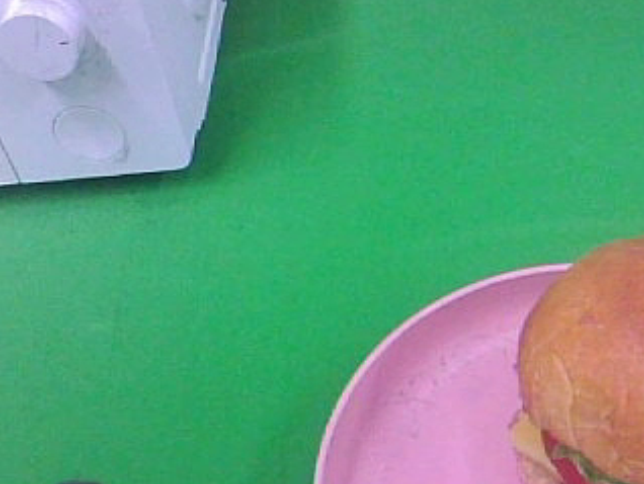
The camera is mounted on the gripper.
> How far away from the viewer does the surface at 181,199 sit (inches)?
Its depth is about 21.5 inches.
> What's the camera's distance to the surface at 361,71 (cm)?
Around 60.0 centimeters.
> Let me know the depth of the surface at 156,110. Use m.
Close to 0.505 meters.
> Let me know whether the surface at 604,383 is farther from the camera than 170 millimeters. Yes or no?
Yes.
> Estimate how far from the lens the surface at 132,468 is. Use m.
Roughly 0.433 meters from the viewpoint.
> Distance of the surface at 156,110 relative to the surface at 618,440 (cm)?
I get 28.5 centimeters.
